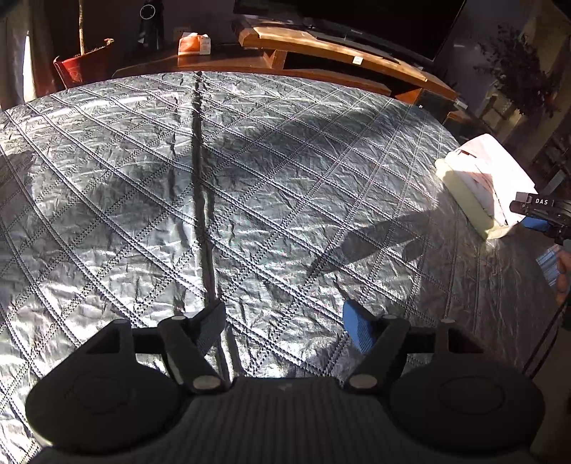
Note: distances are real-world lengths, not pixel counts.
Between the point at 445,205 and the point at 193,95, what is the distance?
0.433 metres

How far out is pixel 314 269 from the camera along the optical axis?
0.239 meters

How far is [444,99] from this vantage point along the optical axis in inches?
42.42

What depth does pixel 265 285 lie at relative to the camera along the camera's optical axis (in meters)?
0.219

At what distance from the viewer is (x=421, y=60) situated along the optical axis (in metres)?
1.006

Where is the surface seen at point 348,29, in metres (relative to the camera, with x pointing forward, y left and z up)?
(0.848, -0.277, 0.917)

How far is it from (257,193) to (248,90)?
0.254 meters

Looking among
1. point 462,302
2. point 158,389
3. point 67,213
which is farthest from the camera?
point 462,302

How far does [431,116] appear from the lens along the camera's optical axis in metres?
0.589

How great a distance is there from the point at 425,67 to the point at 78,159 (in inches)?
62.87

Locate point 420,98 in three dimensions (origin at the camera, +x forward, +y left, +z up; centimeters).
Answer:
(105.7, -68.1, 71.7)

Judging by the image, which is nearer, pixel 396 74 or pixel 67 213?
pixel 67 213

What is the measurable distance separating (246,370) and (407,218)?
257mm

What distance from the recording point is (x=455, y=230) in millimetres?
326

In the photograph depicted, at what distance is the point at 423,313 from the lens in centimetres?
23.7

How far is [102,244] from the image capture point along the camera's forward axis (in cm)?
19.9

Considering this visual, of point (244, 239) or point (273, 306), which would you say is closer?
point (273, 306)
